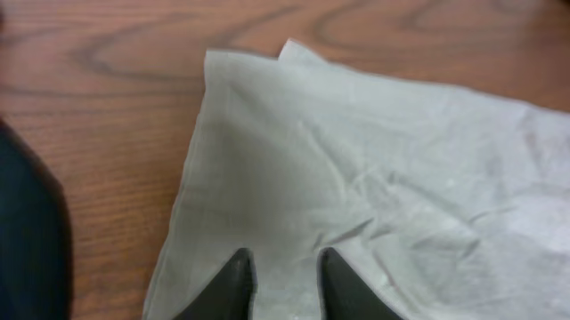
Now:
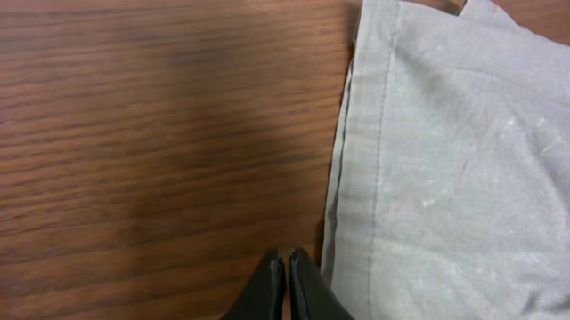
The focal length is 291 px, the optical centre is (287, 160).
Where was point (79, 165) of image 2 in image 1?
[148, 209]
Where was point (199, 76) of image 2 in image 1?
[224, 147]
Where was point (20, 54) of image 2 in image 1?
[111, 135]
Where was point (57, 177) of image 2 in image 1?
[134, 217]
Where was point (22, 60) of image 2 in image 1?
[112, 139]
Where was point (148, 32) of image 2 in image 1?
[190, 118]
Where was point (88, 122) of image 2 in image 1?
[153, 180]
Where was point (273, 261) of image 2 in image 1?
on the gripper
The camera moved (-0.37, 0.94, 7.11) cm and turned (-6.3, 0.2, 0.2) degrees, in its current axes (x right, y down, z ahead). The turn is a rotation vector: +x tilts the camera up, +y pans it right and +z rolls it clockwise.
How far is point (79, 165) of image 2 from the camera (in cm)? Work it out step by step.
In image 1: (148, 209)
Lens distortion: small
Without the rotation = (148, 209) rotated by (6.3, -0.2, -0.2) degrees = (149, 177)
Shift in x = 149 - 79 = 70 px
Pixels from centre = 149 - 287 = -138 px
Depth = (focal length * move right - pixels from centre * move ahead) / shift = (291 * (-0.37) - (-138) * 7.11) / 70 = (-107.67 - (-981.18)) / 70 = 873.51 / 70 = 12.5 cm
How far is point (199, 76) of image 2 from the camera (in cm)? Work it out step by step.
In image 1: (224, 147)
Lens distortion: small
Without the rotation = (224, 147) rotated by (6.3, -0.2, -0.2) degrees = (222, 115)
Shift in y = 115 - 76 = 39 px
Pixels from centre = 115 - 160 = -45 px
Depth = (focal length * move down - pixels from centre * move ahead) / shift = (291 * 0.94 - (-45) * 7.11) / 39 = (273.54 - (-319.95)) / 39 = 593.49 / 39 = 15.2 cm
